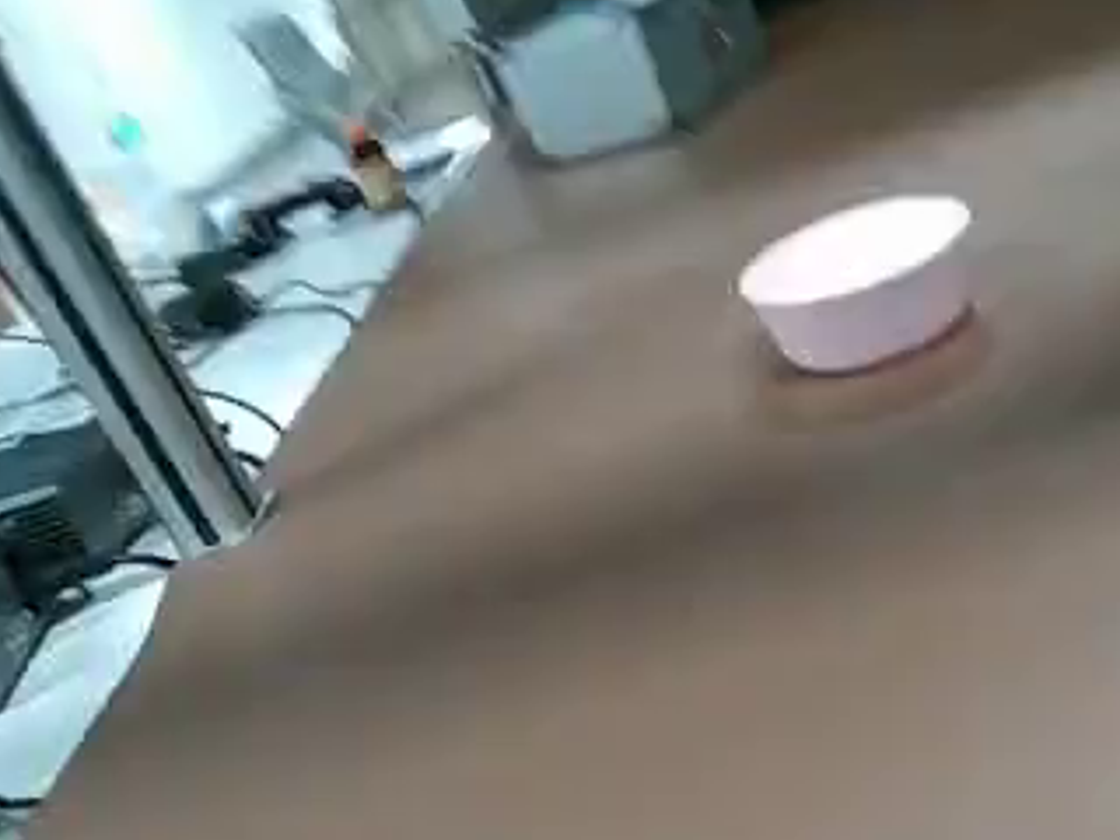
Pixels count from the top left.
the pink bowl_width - 9.6 cm.
